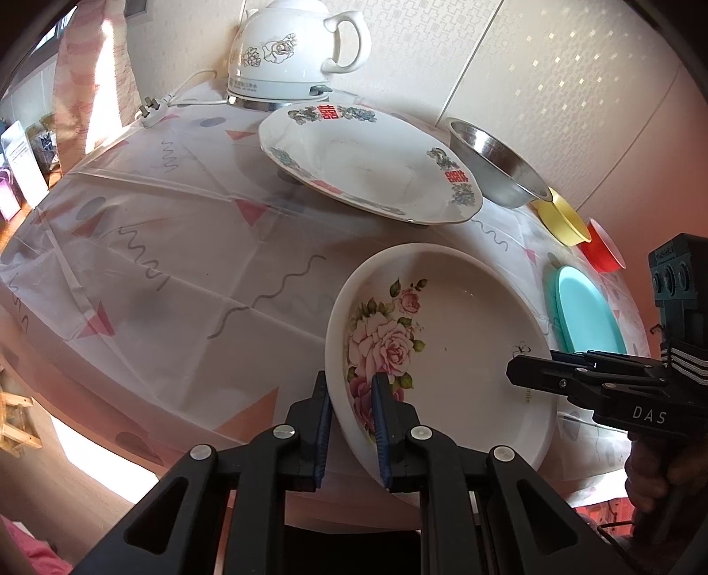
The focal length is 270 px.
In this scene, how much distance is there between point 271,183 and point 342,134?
0.111 meters

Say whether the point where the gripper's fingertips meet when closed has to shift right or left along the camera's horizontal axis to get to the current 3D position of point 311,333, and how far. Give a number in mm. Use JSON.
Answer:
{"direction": "left", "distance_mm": 21}

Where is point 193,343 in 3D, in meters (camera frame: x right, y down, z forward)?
(-0.078, 0.017, 0.116)

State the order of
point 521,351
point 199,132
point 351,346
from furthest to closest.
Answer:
point 199,132, point 521,351, point 351,346

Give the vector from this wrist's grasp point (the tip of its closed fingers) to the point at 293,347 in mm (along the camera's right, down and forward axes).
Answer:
(-29, -16, 1)

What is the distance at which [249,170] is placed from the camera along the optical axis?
0.625ft

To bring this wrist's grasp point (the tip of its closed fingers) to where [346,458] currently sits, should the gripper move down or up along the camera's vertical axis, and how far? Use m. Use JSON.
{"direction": "down", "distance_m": 0.034}

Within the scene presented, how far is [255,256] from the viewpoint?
0.497 feet

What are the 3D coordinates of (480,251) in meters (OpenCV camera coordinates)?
(0.117, -0.052, 0.224)

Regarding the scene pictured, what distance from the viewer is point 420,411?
13.3 centimetres

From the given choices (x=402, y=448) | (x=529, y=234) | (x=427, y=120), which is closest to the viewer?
(x=402, y=448)

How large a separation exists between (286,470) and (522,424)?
14.3cm

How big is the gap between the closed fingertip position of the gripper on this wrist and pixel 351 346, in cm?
1.6

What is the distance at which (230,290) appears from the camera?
13.6 centimetres

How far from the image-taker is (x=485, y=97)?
1.049 ft

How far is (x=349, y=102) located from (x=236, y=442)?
0.453 m

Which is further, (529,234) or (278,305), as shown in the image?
(529,234)

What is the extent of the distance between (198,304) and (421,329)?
4.96 inches

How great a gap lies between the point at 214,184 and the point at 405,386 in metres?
0.193

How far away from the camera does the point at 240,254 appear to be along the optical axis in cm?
14.9

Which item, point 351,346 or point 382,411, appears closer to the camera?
point 382,411

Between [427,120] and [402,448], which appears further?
[427,120]

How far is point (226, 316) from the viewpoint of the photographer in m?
0.128

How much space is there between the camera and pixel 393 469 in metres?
0.068

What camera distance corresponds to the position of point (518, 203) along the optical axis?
27.6cm

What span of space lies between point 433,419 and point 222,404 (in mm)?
106

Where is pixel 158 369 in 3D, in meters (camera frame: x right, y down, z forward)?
(-0.092, 0.029, 0.103)
